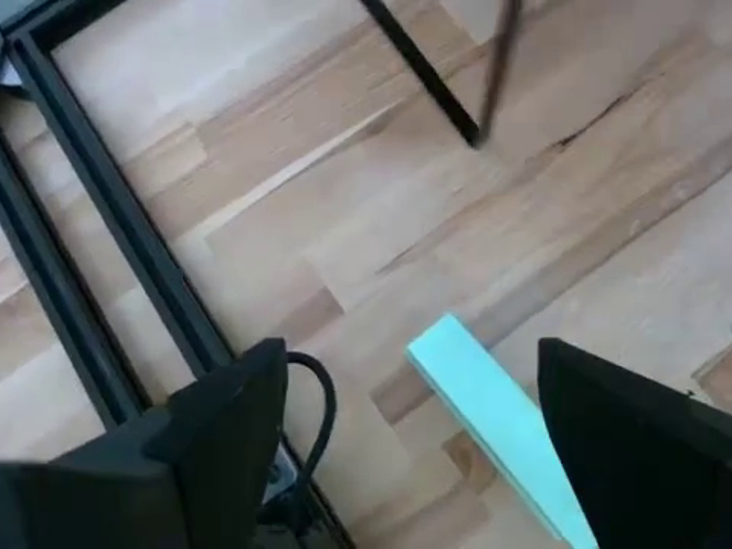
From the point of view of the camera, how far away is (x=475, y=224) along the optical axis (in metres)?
0.277

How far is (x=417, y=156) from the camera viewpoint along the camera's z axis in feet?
0.948

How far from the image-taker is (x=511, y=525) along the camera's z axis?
0.244 m

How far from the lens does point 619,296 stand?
26.0 centimetres

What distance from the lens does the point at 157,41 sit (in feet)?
1.071

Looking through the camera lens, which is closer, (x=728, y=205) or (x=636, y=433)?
(x=636, y=433)

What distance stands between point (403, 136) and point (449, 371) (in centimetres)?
14.3

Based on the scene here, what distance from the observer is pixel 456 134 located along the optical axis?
288mm

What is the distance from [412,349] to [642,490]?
0.165 meters

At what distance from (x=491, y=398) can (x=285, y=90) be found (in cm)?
21.9

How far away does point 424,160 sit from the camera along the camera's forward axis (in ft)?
0.944

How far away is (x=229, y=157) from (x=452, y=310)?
16.3cm

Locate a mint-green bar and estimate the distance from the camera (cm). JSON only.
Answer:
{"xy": [497, 420], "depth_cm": 21.2}

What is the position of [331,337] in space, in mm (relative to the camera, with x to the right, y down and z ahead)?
(-19, 35, 274)

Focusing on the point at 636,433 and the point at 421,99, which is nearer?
the point at 636,433

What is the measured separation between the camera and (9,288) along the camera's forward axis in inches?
11.75

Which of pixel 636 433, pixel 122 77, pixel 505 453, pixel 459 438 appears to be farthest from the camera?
pixel 122 77

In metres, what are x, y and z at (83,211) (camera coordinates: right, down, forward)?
(-0.176, -0.040, 0.307)
